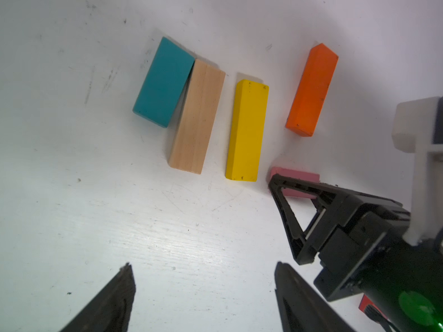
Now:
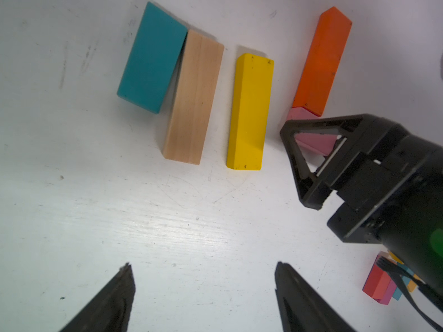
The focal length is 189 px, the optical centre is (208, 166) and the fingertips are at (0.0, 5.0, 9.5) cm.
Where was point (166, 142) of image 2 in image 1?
[172, 153]
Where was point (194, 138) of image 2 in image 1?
[196, 150]
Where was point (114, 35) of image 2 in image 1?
[133, 62]
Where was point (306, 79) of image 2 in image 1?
[297, 103]
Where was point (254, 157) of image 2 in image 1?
[250, 170]
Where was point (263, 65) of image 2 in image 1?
[259, 90]
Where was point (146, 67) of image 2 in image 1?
[158, 89]
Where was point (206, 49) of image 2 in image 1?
[210, 75]
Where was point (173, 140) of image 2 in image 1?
[178, 152]
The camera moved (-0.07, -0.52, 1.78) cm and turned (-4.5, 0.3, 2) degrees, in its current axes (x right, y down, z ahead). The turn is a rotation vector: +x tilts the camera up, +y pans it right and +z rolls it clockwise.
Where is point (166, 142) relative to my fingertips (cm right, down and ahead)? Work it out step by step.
Same point in image 1: (172, 153)
Lens distortion: small
Without the rotation = (172, 153) rotated by (4.5, -0.3, -2) degrees = (170, 139)
Shift in x = 170 - 166 = 4 px, too small to triangulate
Depth by eye ≈ 14.6 cm
Right of the camera ≈ -3.3 cm
Down from the camera ≈ -1.7 cm
Offset = (right, down, depth) - fingertips = (-3.3, -1.7, 14.6) - (0.0, 5.0, 9.5) = (-3.3, -6.7, 5.1) cm
Between the fingers? no
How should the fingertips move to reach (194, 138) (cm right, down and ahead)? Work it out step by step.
Same point in image 1: (196, 150)
Lens distortion: small
Without the rotation = (196, 150) rotated by (4.5, -0.3, -2) degrees = (194, 135)
Shift in y = 135 - 138 = -3 px, too small to triangulate
Depth by eye ≈ 15.2 cm
Right of the camera ≈ -1.2 cm
Down from the camera ≈ -2.1 cm
Offset = (right, down, depth) - fingertips = (-1.2, -2.1, 15.2) - (0.0, 5.0, 9.5) = (-1.2, -7.1, 5.7) cm
Between the fingers? no
